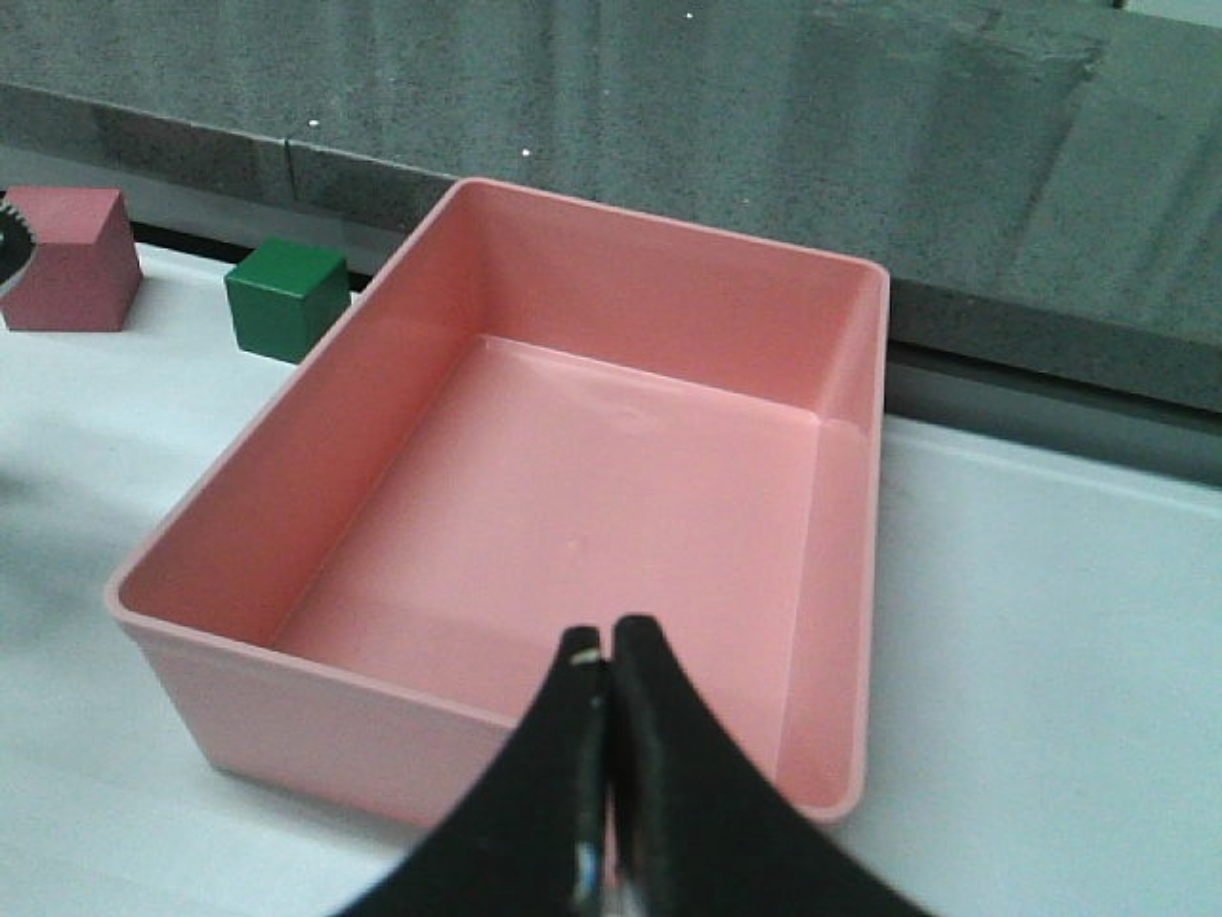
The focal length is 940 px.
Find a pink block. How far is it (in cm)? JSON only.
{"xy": [79, 285], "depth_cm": 53.2}
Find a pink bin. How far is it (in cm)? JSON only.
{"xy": [583, 411], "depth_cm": 53.9}
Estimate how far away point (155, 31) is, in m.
0.64
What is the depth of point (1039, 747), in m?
0.41
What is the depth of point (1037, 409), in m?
0.55
